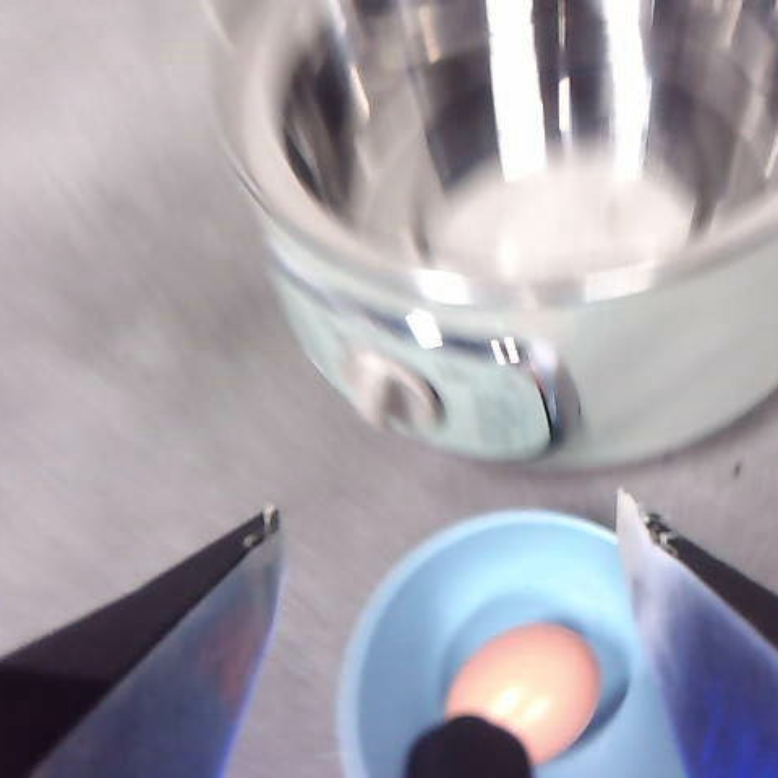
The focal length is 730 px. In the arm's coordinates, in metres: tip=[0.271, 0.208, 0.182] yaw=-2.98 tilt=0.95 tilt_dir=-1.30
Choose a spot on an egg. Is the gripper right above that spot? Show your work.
Egg: pixel (532, 681)
Spot straight below the gripper: (507, 683)
Offset right in the picture: about 0.008 m
Offset up in the picture: about 0.001 m
Picture right, in the arm's axes = (cos(yaw), sin(yaw)) = (cos(-2.98), sin(-2.98)) = (-0.987, -0.161)
Picture up, in the arm's axes = (-sin(yaw), cos(yaw)) = (0.161, -0.987)
Move = offset right * picture right + offset up * picture up = 0.008 * (-0.987, -0.161) + 0.001 * (0.161, -0.987) = (-0.008, -0.002) m
New position = tip + move = (0.271, 0.208) + (-0.008, -0.002) = (0.263, 0.206) m
Distance to move = sqrt((-0.008)^2 + (-0.002)^2) = 0.008 m
Lined up (within 0.02 m)? 0.008 < 0.02, so yes
